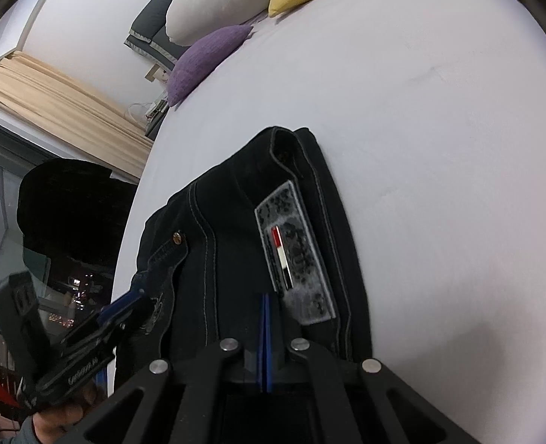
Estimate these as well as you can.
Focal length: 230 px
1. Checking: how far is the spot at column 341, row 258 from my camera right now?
The depth is 13.4 cm.
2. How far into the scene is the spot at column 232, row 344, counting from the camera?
8.3 cm or so.
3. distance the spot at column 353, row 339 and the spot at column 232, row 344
The distance is about 6.8 cm.
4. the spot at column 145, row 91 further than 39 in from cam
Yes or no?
Yes
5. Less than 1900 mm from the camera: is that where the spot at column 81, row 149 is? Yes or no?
Yes
